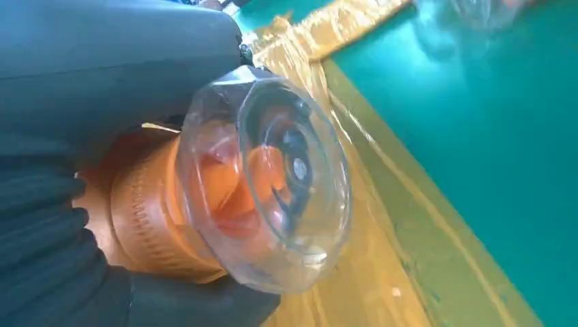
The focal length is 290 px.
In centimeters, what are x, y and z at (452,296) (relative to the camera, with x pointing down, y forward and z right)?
(5.2, 11.4, 6.3)

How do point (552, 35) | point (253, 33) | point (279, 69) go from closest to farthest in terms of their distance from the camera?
point (552, 35) → point (279, 69) → point (253, 33)

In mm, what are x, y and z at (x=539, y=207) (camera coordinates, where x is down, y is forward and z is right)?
(17, 118, 101)

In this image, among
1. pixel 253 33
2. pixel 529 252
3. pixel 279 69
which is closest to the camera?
pixel 529 252

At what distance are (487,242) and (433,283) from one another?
0.028m

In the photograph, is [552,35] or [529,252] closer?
[529,252]

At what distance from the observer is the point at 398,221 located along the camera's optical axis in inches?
5.62

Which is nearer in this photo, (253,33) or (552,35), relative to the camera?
(552,35)

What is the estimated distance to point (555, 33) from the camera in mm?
172

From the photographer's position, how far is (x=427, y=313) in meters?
0.114

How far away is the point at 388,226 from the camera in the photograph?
5.61 inches

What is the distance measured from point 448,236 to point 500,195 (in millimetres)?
30

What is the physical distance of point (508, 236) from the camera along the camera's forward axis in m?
0.117

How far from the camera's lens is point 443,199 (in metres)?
0.139

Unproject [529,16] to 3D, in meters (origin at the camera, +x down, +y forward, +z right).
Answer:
(-0.099, 0.192, 0.158)

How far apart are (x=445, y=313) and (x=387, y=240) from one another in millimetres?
37

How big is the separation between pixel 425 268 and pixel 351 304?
35mm

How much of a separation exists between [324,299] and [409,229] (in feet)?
0.168

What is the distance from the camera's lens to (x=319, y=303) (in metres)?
0.132

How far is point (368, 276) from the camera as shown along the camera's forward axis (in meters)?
0.130

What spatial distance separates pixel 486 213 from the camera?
4.97 inches

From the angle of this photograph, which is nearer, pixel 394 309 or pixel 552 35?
pixel 394 309
